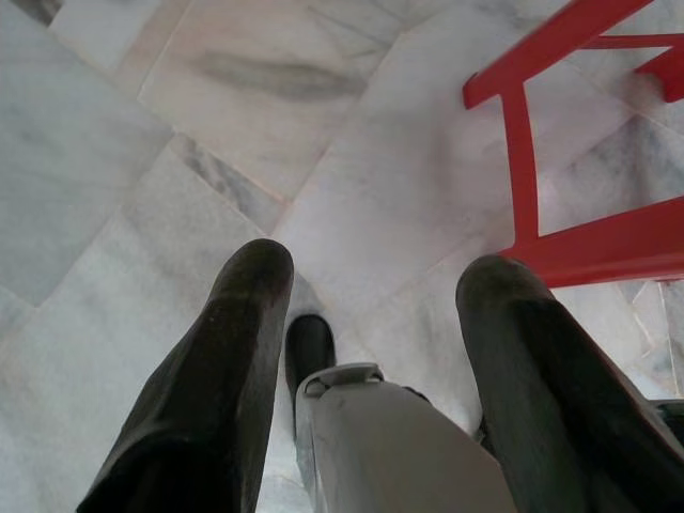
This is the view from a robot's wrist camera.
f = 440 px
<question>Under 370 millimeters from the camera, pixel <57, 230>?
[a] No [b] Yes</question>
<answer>a</answer>
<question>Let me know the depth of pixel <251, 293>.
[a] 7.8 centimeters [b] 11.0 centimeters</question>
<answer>a</answer>
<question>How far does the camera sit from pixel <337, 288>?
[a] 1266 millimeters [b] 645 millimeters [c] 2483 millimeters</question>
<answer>b</answer>
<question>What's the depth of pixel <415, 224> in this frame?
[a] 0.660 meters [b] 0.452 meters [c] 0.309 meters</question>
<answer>a</answer>
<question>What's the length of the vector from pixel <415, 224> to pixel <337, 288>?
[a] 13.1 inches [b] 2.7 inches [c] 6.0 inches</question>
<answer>c</answer>
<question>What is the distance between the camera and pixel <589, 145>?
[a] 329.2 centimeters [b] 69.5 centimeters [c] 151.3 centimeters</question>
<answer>b</answer>
